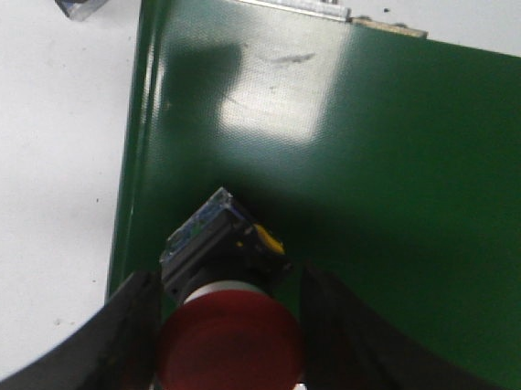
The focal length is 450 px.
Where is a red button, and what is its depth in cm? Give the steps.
Location: (231, 352)
Edges: (157, 355), (303, 355)
Size in pixels = 303 - 157 = 146 px
Actual size ≈ 3.6 cm
Depth = focal length * actual size / size in pixels = 450 * 3.6 / 146 = 11.1 cm
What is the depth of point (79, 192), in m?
0.25
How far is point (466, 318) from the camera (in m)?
0.21
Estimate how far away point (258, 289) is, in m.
0.12
